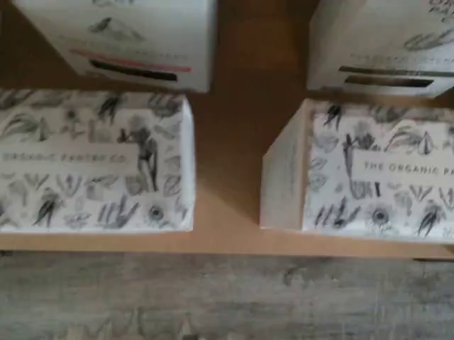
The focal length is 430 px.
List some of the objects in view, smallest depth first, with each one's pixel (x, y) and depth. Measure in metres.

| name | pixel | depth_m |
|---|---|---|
| white patterned box | [78, 162] | 0.194 |
| white patterned box | [347, 170] | 0.200 |
| white cardboard box | [167, 43] | 0.289 |
| white cardboard box | [374, 47] | 0.304 |

